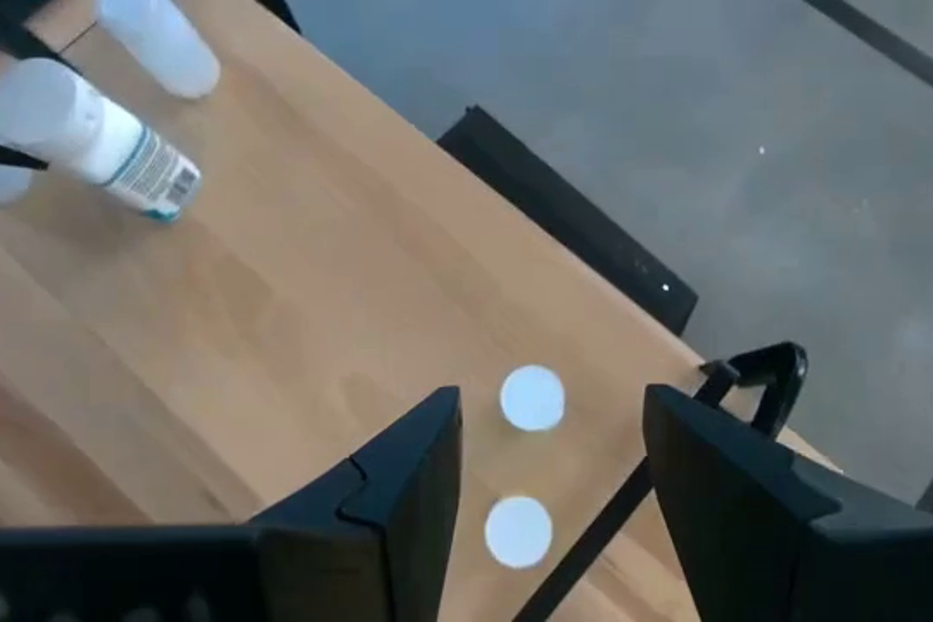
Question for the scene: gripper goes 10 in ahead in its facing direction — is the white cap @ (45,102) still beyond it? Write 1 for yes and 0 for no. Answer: 0
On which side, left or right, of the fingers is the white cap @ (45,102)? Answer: Left
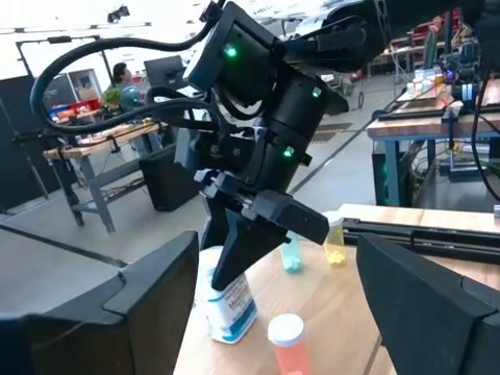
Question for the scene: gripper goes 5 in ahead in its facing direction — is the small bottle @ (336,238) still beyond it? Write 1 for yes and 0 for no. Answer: 1
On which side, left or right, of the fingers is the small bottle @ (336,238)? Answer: Right
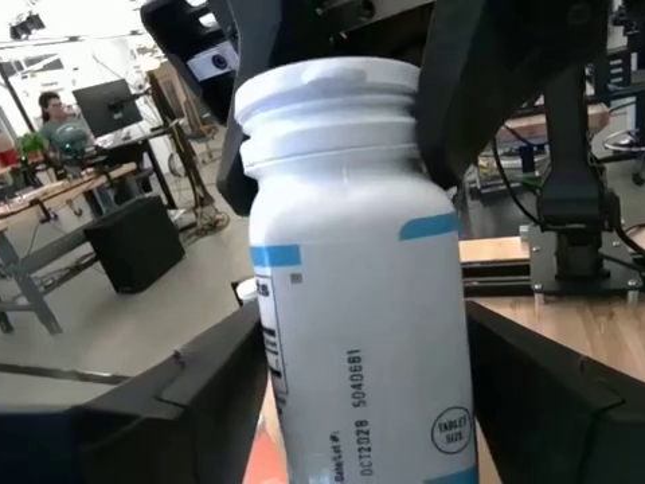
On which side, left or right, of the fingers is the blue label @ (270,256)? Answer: Left
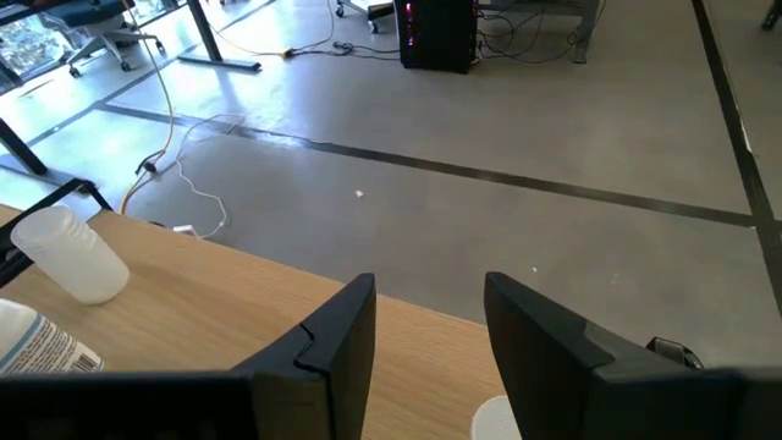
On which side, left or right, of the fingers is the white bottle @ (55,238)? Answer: Left
